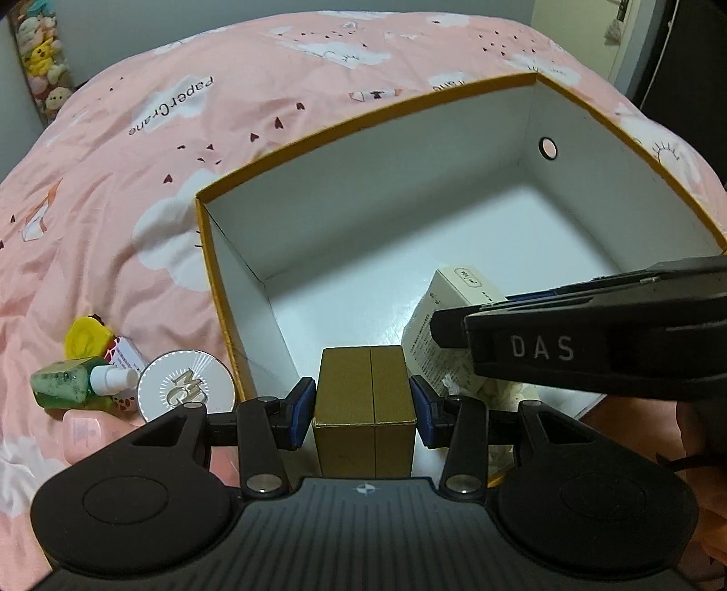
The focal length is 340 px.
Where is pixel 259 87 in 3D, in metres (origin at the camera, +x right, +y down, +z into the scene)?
(-0.158, -0.325, 0.419)

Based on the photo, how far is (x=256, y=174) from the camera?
0.658ft

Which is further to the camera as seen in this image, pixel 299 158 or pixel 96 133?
pixel 96 133

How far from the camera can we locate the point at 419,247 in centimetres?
28.2

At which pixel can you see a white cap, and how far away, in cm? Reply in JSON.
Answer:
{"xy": [111, 380], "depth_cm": 18.3}

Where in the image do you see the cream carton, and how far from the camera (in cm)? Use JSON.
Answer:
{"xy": [441, 294], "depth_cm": 15.7}

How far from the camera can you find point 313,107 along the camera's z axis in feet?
1.129

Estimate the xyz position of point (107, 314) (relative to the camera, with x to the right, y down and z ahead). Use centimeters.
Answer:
(-23.3, 1.0, 24.2)

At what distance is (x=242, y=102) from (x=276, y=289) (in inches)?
12.78

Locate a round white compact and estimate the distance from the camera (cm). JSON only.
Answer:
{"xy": [186, 387], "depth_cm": 20.6}

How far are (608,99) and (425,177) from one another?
752mm

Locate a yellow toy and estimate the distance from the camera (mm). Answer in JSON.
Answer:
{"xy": [86, 339], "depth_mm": 222}

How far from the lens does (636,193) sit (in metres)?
0.189

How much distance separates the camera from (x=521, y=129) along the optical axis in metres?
0.268

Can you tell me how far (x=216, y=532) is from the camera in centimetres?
4.4

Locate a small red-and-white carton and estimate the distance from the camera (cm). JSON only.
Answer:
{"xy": [122, 355], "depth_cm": 22.2}

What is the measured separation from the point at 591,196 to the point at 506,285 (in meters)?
0.119

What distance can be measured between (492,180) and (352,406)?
0.275 meters

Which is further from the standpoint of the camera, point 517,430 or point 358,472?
point 358,472

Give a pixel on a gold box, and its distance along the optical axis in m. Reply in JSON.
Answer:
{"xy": [365, 400], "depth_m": 0.130}

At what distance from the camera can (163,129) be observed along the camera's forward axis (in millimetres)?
411

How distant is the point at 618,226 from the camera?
0.224m

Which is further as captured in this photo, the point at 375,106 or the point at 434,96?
the point at 375,106
